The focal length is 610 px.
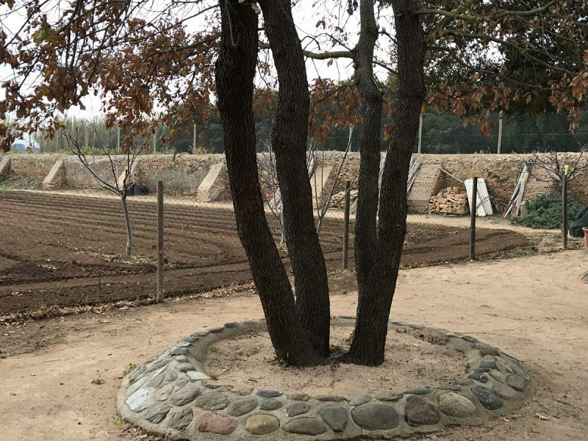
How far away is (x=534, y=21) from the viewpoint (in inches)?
228

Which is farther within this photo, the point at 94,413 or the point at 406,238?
the point at 406,238

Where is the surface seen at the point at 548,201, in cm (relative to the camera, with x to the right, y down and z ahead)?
(722, -53, 1738)

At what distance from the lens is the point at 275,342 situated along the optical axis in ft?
15.3

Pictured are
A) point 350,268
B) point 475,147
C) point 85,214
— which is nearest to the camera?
point 350,268

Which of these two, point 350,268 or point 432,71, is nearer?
point 432,71

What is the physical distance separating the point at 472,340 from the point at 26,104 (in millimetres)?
4076

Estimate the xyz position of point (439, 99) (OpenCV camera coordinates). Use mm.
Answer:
(1357, -1130, 5727)

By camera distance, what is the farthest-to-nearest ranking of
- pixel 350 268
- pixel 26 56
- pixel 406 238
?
pixel 406 238, pixel 350 268, pixel 26 56

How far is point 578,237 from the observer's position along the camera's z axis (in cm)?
1432

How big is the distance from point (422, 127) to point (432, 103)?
64.9ft

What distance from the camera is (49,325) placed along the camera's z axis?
21.8 ft

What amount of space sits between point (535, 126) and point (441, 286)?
18484mm

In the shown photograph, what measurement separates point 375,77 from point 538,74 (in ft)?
24.0

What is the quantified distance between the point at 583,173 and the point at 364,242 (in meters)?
14.6

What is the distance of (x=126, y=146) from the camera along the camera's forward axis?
5.39m

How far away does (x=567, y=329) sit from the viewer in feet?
21.4

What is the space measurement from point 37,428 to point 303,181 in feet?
8.31

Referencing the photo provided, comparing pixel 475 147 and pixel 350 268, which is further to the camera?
pixel 475 147

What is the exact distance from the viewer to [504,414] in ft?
13.4

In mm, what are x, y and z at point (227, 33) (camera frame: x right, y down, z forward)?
(-425, -1195, 3914)

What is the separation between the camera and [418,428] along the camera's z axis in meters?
3.82

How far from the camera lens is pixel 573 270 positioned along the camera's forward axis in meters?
10.1
